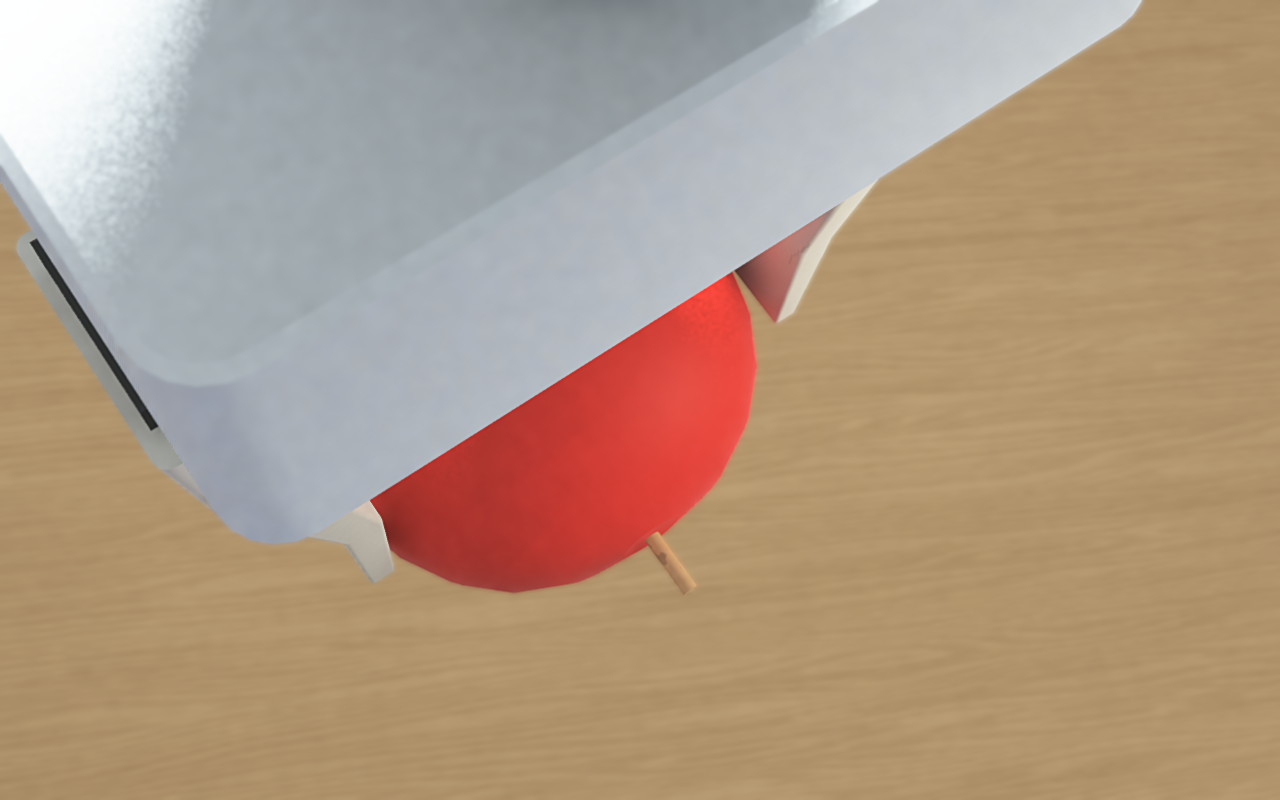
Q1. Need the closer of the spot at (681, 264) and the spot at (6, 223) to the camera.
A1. The spot at (681, 264)

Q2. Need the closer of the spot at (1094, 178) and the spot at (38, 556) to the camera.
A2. The spot at (38, 556)

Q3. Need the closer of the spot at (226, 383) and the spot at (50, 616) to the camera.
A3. The spot at (226, 383)

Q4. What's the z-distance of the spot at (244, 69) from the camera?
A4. 0.12 m

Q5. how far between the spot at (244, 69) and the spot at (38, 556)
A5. 1.51 m

